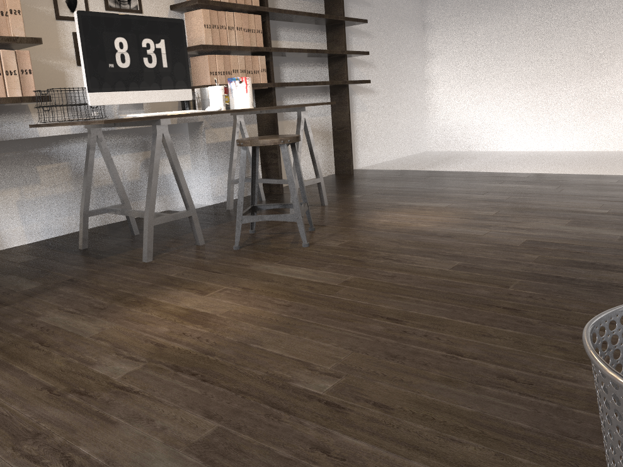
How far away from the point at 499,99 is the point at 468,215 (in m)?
3.32

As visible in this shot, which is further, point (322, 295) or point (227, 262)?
point (227, 262)

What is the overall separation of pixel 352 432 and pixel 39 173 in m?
2.68

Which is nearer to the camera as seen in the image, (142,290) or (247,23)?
(142,290)

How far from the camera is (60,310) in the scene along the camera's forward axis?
6.69 ft

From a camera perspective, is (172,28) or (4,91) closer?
(4,91)

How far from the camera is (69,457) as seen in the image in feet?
3.83

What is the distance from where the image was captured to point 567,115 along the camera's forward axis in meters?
5.50

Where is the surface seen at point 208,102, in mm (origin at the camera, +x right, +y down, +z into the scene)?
(-615, -785, 3312)

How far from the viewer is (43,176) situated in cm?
319

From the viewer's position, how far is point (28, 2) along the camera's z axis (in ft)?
9.36

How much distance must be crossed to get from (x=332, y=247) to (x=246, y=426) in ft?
4.75

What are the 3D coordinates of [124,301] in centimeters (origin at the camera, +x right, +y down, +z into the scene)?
(-69, 25, 208)

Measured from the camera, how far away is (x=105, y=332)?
180 cm

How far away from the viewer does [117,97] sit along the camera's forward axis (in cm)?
280

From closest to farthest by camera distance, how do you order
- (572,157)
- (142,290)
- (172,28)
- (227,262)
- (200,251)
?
(142,290), (227,262), (200,251), (172,28), (572,157)

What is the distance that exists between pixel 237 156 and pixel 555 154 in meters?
3.21

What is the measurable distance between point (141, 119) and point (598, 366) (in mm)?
2216

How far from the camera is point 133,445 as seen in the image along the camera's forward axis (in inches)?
47.1

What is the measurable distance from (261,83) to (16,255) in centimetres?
193

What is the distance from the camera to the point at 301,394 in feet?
4.41

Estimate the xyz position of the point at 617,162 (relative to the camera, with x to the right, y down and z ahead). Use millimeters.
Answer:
(2542, -593, 4609)

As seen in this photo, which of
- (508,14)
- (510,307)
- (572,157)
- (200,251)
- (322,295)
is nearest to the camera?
(510,307)
